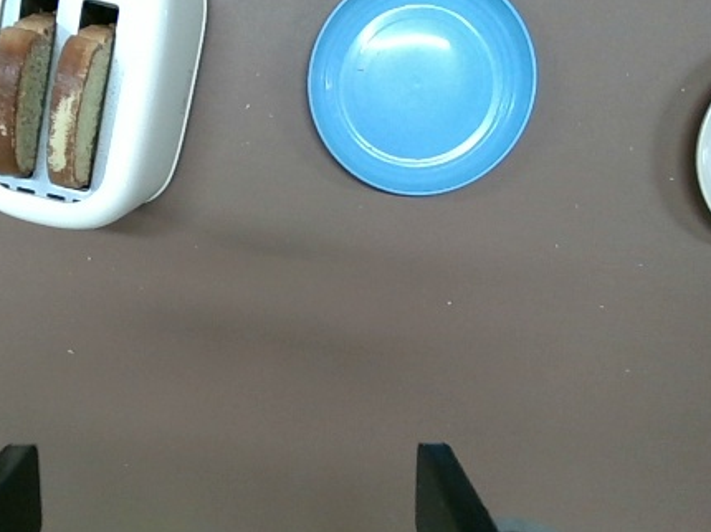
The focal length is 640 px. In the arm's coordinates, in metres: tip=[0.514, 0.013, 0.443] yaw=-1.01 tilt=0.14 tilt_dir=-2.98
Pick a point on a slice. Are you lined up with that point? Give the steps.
Slice: pixel (20, 55)
Going straight down, the gripper lands at: (285, 176)
Gap right in the image ≈ -0.146 m
Gap up in the image ≈ 0.110 m
Image right, in the arm's axes = (cos(yaw), sin(yaw)) = (cos(-1.01), sin(-1.01)) = (0.532, -0.847)
Image up, in the arm's axes = (-sin(yaw), cos(yaw)) = (0.847, 0.532)
Move = gap right × image right + gap up × image up = -0.146 × (0.532, -0.847) + 0.110 × (0.847, 0.532) = (0.015, 0.182) m
New position = tip + move = (0.514, 0.013) + (0.015, 0.182) = (0.529, 0.195) m
Distance to move = √(0.015² + 0.182²) = 0.183 m
Lined up (within 0.02 m)? 0.183 ≥ 0.02, so no
